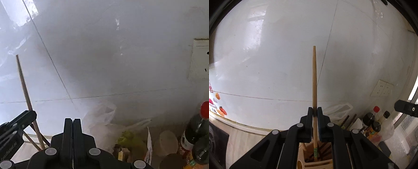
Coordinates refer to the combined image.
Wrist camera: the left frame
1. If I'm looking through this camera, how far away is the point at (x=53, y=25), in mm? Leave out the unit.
235
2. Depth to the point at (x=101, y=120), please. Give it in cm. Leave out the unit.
36.2
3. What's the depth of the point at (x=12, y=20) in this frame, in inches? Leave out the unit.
8.8
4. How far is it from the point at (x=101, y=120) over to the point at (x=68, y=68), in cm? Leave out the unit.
15.8
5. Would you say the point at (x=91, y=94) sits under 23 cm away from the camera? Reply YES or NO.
NO.
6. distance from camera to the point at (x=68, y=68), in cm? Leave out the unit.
29.6
